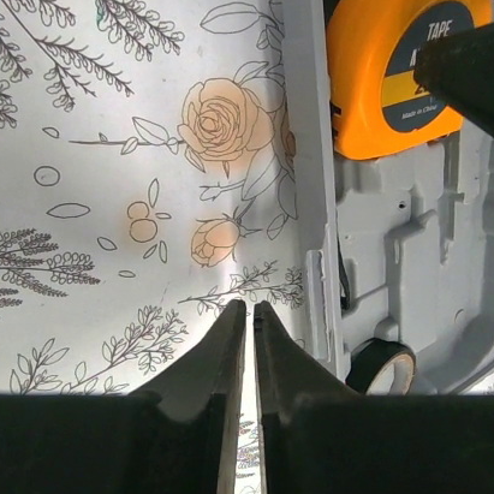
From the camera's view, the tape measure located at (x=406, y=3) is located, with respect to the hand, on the right.
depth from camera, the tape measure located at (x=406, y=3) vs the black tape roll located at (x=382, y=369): closer
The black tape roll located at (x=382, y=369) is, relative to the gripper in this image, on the right.
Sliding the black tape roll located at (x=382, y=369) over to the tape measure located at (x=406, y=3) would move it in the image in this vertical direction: up.
